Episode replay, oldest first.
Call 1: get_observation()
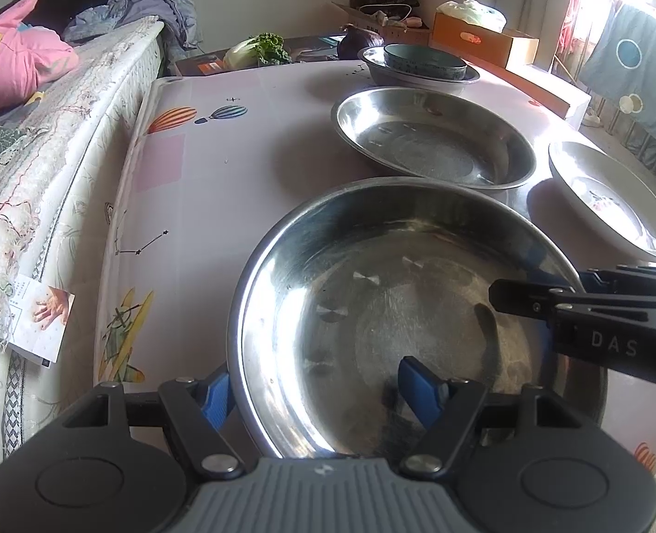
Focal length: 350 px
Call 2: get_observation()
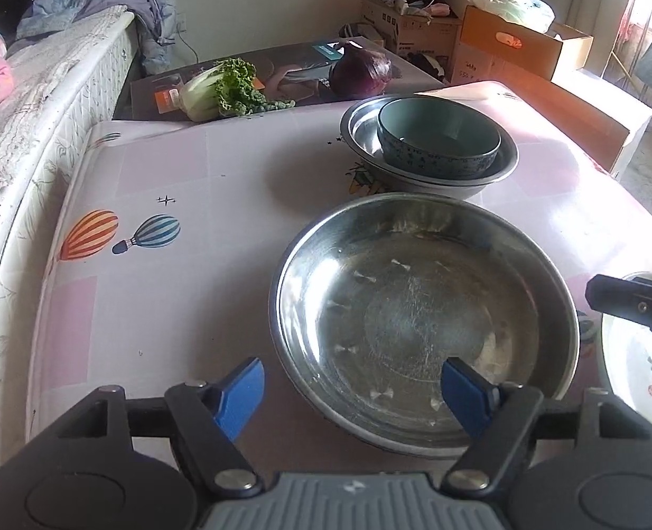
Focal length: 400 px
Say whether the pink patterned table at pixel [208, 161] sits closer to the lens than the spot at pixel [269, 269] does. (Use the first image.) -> No.
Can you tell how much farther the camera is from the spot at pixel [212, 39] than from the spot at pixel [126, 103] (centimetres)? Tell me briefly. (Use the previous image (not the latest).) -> Approximately 85.7 cm.
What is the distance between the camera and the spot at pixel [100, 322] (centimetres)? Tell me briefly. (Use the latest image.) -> About 25.8 cm.
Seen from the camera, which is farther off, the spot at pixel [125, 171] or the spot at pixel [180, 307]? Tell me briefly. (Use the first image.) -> It's the spot at pixel [125, 171].
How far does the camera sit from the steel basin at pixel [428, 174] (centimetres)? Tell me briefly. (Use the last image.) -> The steel basin at pixel [428, 174] sits about 31.0 cm away.
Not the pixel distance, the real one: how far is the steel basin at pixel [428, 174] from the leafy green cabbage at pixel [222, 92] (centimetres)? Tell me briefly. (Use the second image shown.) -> Roughly 33.1 cm in a straight line.
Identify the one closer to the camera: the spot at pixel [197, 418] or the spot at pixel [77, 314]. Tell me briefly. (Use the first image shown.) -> The spot at pixel [197, 418] is closer to the camera.
